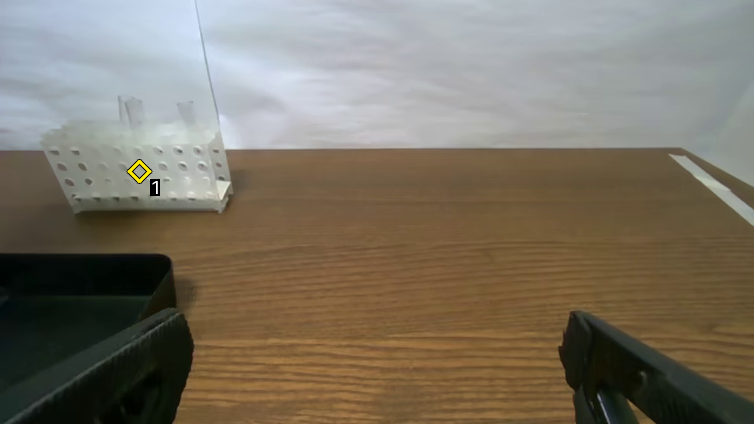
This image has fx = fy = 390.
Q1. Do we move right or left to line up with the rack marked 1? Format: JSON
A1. {"answer": "left"}

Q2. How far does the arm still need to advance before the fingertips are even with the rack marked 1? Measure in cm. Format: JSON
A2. {"answer_cm": 30}

